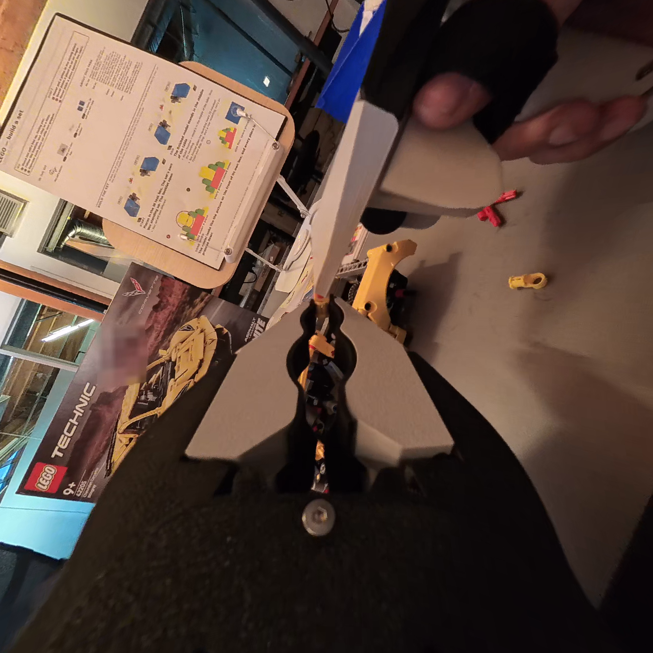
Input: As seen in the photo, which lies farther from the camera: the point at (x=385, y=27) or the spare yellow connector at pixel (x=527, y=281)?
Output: The spare yellow connector at pixel (x=527, y=281) is deeper.
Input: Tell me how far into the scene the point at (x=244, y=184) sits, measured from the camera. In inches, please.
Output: About 18.2 inches.
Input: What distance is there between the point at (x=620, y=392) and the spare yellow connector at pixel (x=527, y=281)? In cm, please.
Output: Just about 6.5 centimeters.
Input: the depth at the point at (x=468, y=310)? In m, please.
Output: Roughly 0.179 meters.
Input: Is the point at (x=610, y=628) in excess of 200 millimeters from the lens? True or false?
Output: false
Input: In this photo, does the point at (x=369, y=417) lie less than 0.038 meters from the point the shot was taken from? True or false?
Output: false
